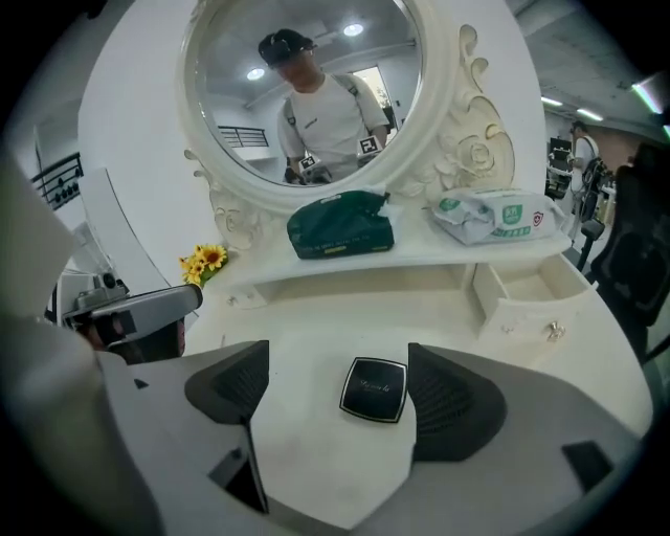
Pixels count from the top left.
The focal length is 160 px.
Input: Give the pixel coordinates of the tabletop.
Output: (314, 314)
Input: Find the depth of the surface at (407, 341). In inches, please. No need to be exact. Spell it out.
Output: Seven inches
